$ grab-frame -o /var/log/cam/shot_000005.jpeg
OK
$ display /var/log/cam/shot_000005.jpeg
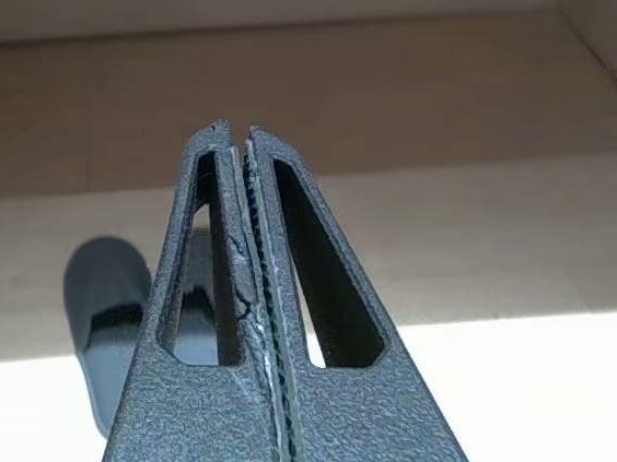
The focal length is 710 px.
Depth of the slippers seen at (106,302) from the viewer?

about 83.9 centimetres

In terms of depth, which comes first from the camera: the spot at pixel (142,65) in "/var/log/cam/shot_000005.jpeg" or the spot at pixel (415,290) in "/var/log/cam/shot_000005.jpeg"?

the spot at pixel (415,290) in "/var/log/cam/shot_000005.jpeg"

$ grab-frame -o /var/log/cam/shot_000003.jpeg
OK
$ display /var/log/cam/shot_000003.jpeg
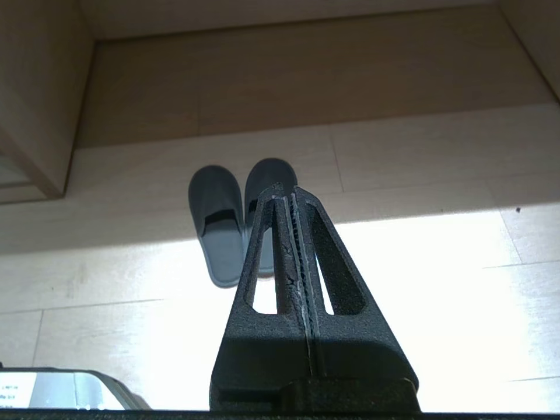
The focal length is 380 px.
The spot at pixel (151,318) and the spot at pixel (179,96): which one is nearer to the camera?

the spot at pixel (151,318)

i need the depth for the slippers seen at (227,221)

about 76.1 centimetres

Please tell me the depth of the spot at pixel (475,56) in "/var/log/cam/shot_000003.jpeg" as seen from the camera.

about 100.5 centimetres

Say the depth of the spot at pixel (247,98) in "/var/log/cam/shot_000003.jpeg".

about 94.6 centimetres

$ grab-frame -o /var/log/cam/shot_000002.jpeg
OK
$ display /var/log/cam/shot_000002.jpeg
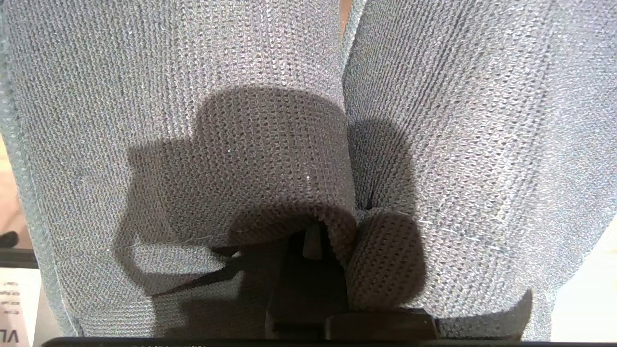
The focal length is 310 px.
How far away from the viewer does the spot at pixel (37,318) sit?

about 32.5 centimetres

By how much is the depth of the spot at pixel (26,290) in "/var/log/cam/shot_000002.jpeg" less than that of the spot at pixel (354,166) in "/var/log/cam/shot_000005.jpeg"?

73.5 centimetres

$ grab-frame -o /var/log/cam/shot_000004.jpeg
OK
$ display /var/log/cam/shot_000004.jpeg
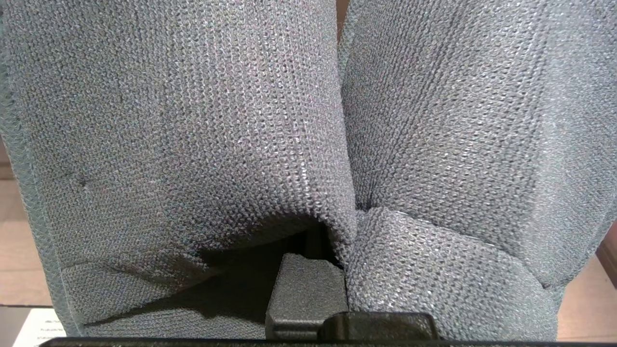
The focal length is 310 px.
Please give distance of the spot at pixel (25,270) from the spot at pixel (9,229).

about 13.3 centimetres

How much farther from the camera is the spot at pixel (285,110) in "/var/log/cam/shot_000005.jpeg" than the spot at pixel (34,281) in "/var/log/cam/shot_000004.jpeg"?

44.0 centimetres

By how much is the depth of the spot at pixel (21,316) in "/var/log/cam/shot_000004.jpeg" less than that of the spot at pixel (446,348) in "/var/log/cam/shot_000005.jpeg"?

45.4 centimetres

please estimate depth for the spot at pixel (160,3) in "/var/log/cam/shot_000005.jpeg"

about 119.2 centimetres

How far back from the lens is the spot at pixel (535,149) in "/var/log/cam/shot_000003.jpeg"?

about 86.5 centimetres

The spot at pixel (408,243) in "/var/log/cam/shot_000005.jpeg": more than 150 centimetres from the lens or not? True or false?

false

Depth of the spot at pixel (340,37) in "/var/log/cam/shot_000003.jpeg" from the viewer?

about 104.7 centimetres

